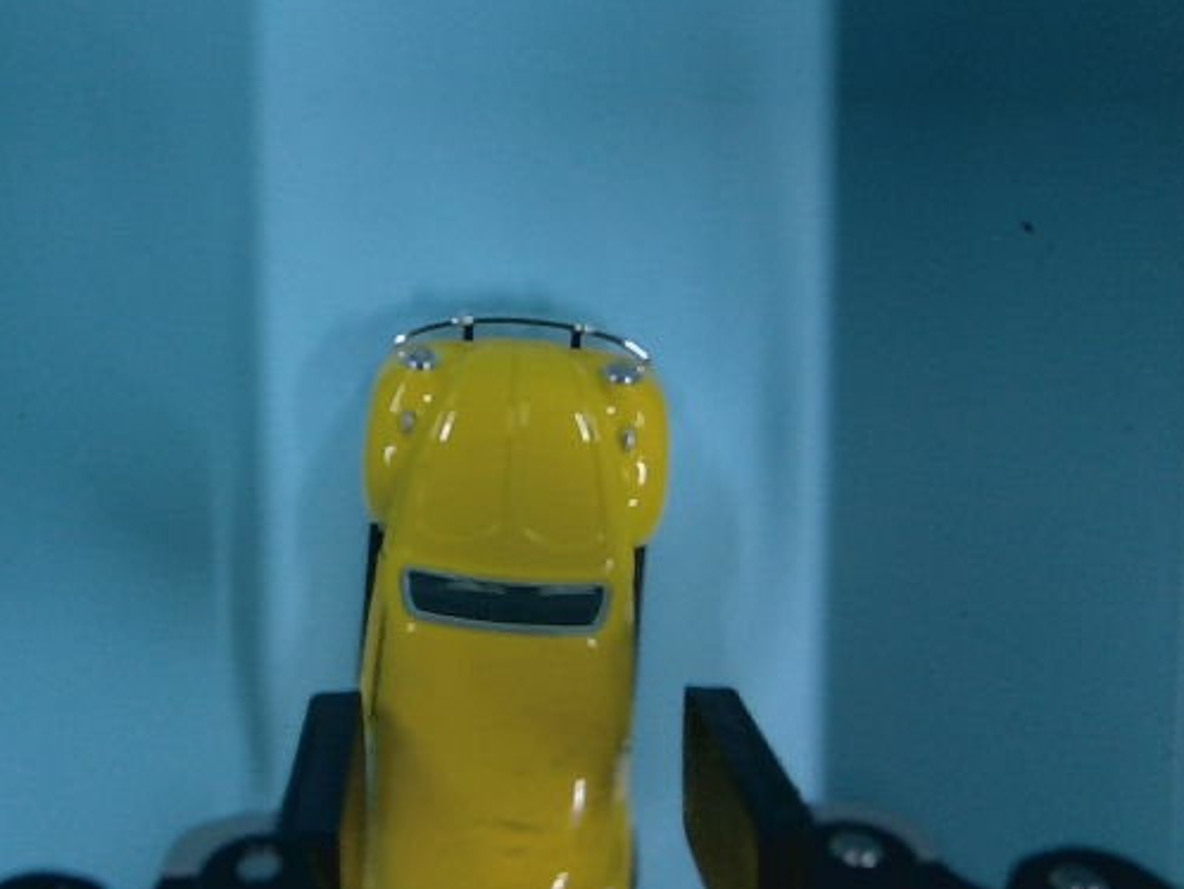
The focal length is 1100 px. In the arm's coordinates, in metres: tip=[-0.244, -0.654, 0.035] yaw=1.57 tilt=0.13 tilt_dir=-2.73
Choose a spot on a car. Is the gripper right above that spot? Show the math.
Car: at (507, 593)
Where the gripper would land: (524, 759)
Gap right in the image ≈ -0.002 m
Gap up in the image ≈ 0.026 m
Image right, in the arm's axes = (cos(yaw), sin(yaw)) = (cos(1.57), sin(1.57)) = (0.001, 1.000)
Image up, in the arm's axes = (-sin(yaw), cos(yaw)) = (-1.000, 0.001)
Move = gap right * image right + gap up * image up = -0.002 * (0.001, 1.000) + 0.026 * (-1.000, 0.001) = (-0.026, -0.002) m
New position = tip + move = (-0.244, -0.654) + (-0.026, -0.002) = (-0.270, -0.656) m
Length of the move = sqrt((-0.026)^2 + (-0.002)^2) = 0.026 m
Lined up (within 0.02 m)? 0.026 >= 0.02, so no
